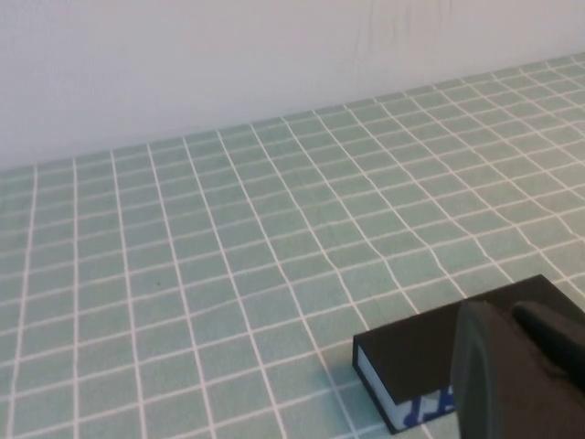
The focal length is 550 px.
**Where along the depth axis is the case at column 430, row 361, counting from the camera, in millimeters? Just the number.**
393

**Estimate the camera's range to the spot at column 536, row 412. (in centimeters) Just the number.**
8.0

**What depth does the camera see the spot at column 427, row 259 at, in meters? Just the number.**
0.537

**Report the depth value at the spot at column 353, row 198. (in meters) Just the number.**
0.626

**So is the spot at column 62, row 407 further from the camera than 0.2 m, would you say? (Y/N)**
Y

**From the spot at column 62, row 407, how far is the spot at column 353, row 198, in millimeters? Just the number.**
359

